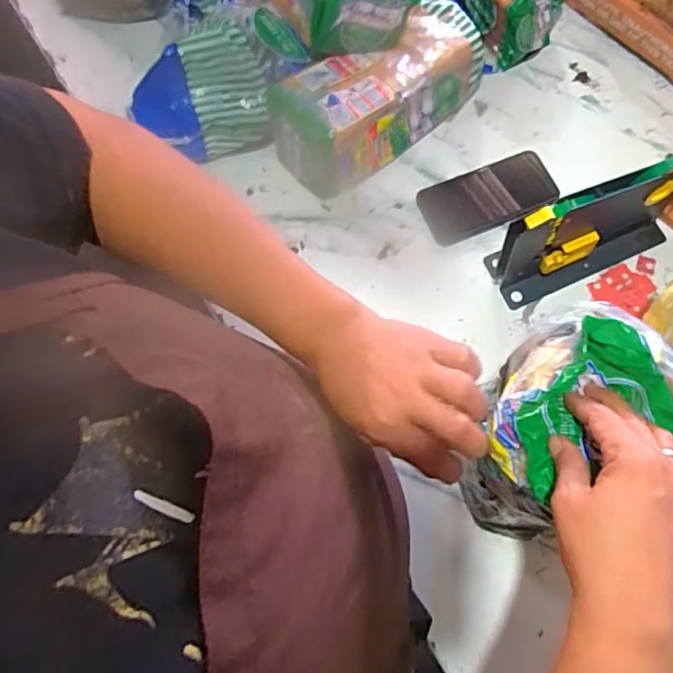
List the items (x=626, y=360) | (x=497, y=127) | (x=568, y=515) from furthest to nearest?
(x=497, y=127) → (x=626, y=360) → (x=568, y=515)

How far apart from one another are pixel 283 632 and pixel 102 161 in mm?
267

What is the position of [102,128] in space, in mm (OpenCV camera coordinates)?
(-136, -127, 351)

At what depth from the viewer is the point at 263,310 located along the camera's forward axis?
381mm

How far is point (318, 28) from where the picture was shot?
23.12 inches

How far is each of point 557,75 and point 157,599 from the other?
755mm

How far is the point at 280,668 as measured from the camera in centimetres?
23.9

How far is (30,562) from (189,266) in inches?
7.71

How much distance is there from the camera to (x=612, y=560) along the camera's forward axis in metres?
0.28

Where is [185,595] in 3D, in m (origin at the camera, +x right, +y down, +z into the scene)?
(-0.051, 0.091, 0.232)

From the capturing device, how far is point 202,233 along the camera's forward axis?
0.38m

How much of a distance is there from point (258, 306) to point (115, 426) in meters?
0.15

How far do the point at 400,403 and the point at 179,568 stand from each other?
143 mm

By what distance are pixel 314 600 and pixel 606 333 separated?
0.23 metres

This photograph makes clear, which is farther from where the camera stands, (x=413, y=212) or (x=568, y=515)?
(x=413, y=212)

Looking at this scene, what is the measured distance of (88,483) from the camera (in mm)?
234

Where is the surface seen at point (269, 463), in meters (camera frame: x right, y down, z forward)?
(-0.028, 0.055, 0.278)

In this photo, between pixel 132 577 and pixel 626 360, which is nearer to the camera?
pixel 132 577

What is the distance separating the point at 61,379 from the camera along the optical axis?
0.24 m

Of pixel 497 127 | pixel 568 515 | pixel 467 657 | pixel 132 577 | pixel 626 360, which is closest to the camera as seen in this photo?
pixel 132 577

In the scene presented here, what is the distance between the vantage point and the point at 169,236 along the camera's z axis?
368mm

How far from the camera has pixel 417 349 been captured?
35.1 centimetres
